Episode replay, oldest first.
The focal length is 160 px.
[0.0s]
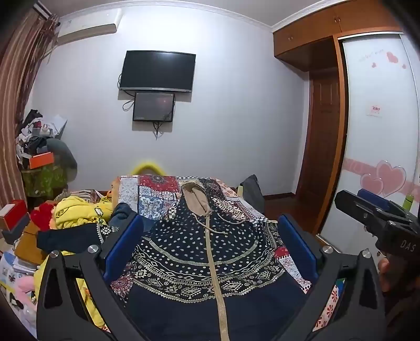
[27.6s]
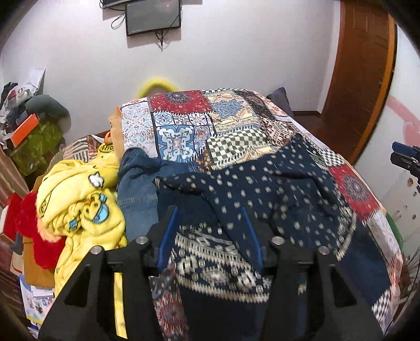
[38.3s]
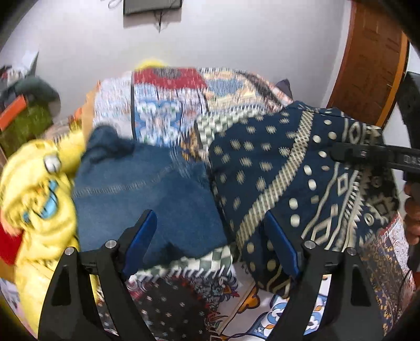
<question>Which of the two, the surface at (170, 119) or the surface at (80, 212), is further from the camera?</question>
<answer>The surface at (170, 119) is further away.</answer>
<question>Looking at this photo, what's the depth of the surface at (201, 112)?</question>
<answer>16.1 inches.</answer>
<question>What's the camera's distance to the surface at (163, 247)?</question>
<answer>I'd say 6.4 inches.</answer>
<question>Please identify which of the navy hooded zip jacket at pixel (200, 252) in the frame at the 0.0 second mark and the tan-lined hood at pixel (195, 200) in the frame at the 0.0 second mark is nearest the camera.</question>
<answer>The closer one is the navy hooded zip jacket.</answer>
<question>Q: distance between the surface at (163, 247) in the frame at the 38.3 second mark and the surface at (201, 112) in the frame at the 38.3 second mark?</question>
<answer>Just about 13.6 inches.</answer>
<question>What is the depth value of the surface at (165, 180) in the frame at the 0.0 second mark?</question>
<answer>About 37.7 inches.</answer>
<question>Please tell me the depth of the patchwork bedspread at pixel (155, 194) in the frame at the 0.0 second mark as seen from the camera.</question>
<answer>About 31.2 inches.</answer>
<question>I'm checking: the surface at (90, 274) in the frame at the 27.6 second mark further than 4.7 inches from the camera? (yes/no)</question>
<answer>no</answer>
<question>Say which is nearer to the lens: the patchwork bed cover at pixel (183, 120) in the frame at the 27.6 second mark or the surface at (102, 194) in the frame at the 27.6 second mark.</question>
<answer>The surface at (102, 194) in the frame at the 27.6 second mark, it seems.</answer>
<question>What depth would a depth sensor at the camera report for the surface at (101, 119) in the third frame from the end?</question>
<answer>Roughly 50.6 inches.</answer>
